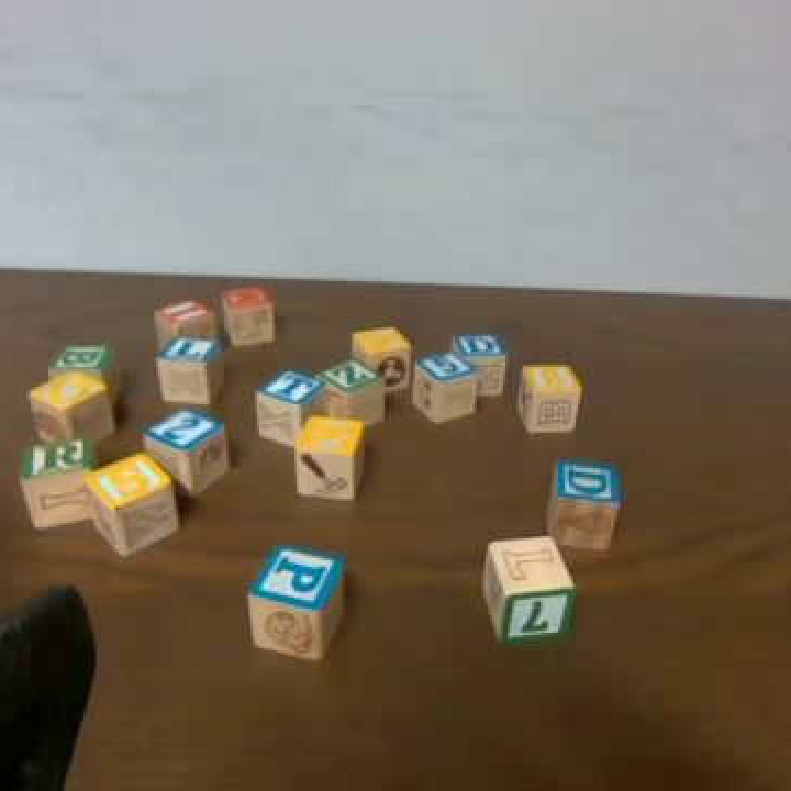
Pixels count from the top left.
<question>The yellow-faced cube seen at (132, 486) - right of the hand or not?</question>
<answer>no</answer>
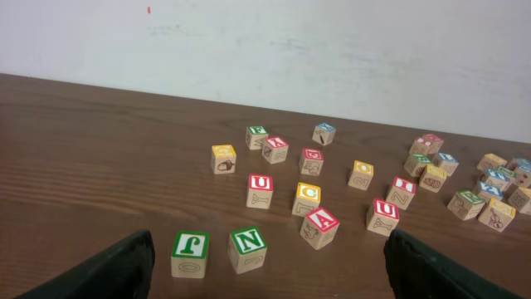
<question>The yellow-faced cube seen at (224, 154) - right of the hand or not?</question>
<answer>no</answer>
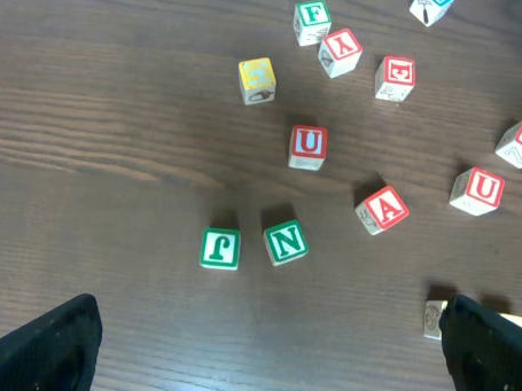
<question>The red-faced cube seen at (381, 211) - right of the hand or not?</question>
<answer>yes</answer>
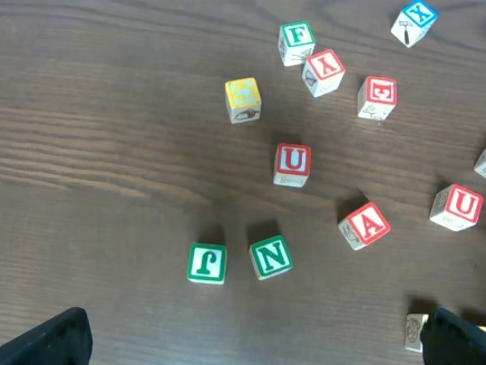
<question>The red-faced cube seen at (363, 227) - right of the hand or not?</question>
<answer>yes</answer>
